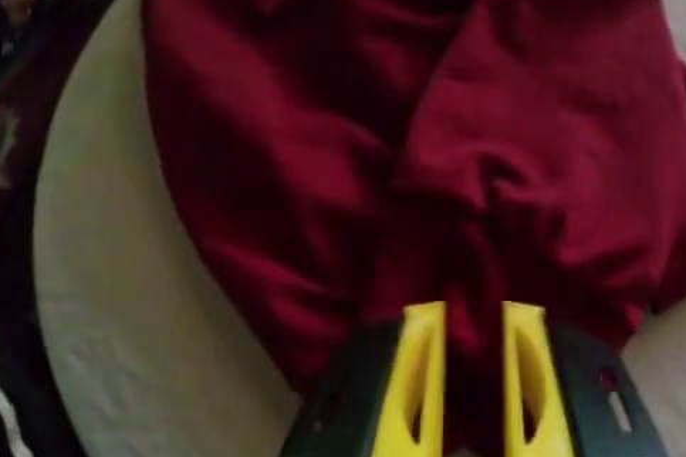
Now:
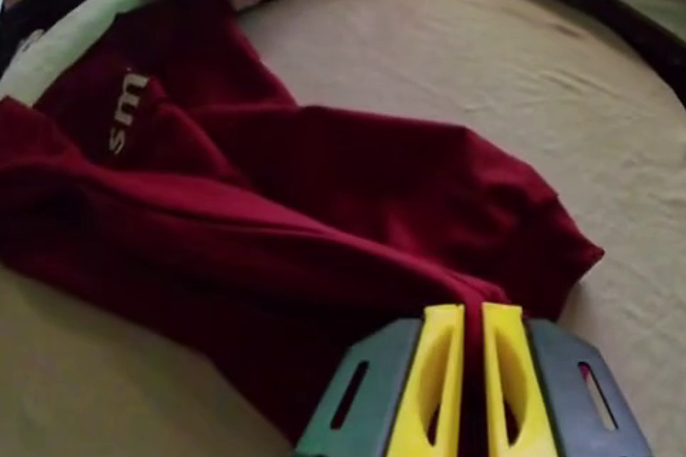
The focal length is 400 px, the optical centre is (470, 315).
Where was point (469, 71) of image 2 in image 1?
out of view
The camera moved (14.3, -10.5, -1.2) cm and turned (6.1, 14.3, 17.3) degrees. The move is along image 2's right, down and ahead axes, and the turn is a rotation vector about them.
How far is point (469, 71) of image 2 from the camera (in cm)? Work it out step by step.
Same point in image 1: out of view, so can't triangulate
Depth by eye ≈ 41.0 cm
